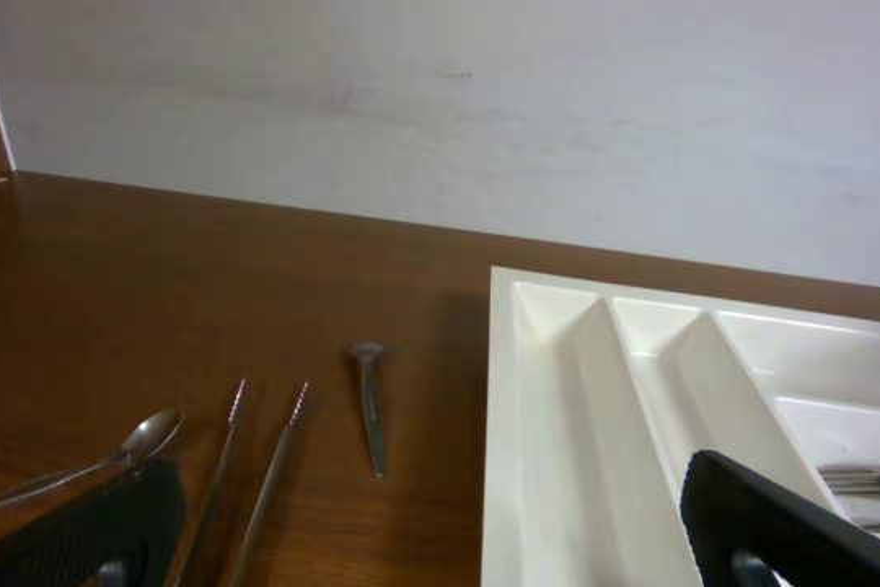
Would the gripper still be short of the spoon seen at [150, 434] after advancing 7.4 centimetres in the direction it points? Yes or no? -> yes
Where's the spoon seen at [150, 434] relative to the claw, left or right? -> left
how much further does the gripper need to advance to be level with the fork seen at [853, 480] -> 17.6 centimetres
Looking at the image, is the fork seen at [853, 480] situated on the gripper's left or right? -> right
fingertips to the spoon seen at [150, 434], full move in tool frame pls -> left by 16.6 centimetres, then down by 13.5 centimetres, then forward by 16.7 centimetres
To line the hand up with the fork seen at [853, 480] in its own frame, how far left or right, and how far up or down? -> right by 26.3 centimetres, then down by 17.9 centimetres
